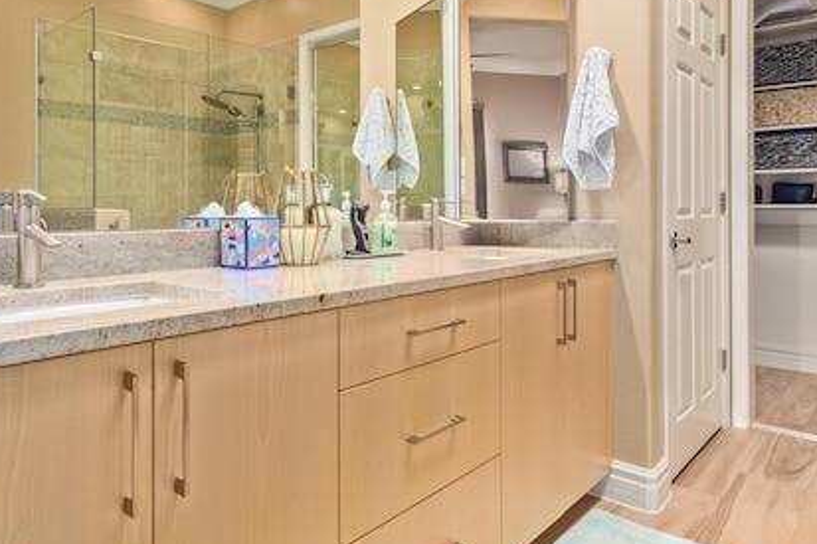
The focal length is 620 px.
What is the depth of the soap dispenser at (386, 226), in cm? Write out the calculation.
Opposite edges: (384, 191), (384, 254)
Actual size ≈ 21.1 cm
Size in pixels = 254 - 191 = 63 px
Distance = focal length × actual size / size in pixels = 620 × 21.1 / 63 = 207.7 cm
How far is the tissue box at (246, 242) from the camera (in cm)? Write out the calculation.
Opposite edges: (218, 242), (280, 242)
Actual size ≈ 16.0 cm
Size in pixels = 280 - 218 = 62 px
Distance = focal length × actual size / size in pixels = 620 × 16.0 / 62 = 160.0 cm
